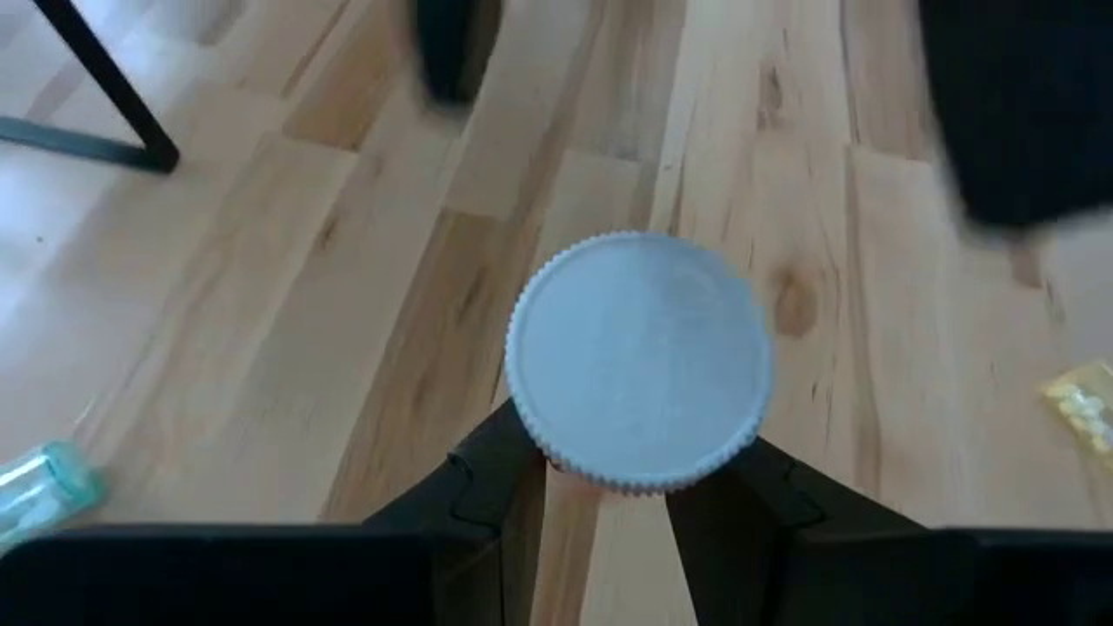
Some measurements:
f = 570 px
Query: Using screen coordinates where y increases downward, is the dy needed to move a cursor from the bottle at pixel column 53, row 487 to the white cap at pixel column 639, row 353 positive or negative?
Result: Negative.
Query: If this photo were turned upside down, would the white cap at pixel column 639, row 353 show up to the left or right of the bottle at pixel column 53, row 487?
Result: Left.
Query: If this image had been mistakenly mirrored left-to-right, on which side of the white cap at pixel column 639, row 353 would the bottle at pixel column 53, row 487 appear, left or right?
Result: Right.
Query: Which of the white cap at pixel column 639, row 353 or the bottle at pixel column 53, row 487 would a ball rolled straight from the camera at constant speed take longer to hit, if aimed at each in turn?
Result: The bottle.
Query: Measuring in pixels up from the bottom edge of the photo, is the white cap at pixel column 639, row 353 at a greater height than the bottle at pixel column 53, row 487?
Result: Yes.
